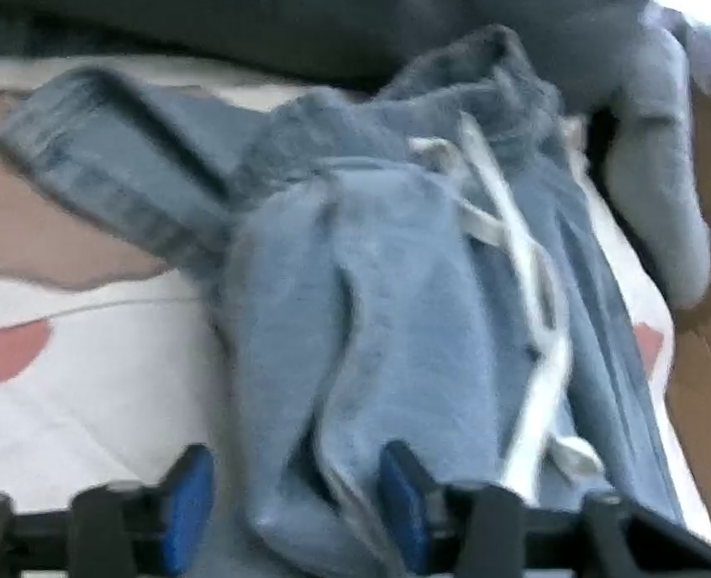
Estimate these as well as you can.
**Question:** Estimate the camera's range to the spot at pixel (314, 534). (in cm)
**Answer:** 16.5 centimetres

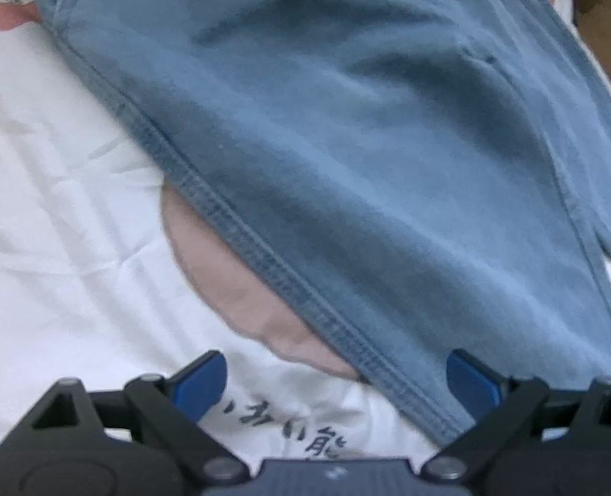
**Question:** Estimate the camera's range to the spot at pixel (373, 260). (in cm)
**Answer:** 18.2 centimetres

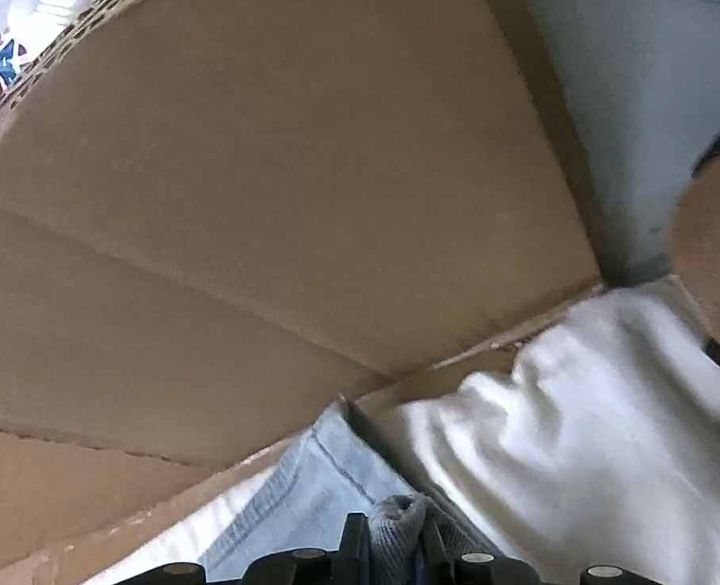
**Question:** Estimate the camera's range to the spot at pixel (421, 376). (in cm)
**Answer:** 24.9 centimetres

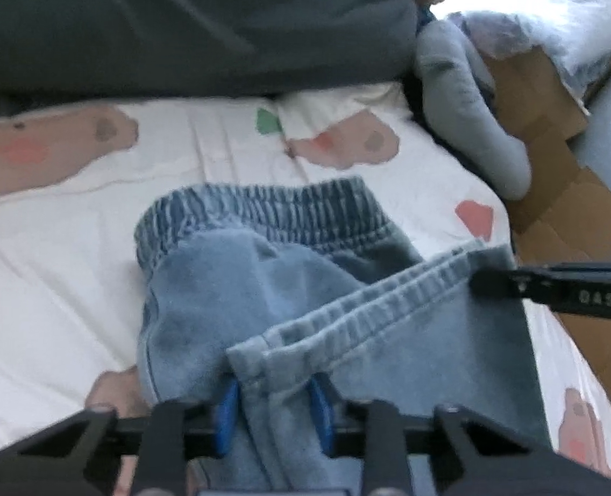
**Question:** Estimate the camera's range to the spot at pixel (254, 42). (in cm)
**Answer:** 39.7 centimetres

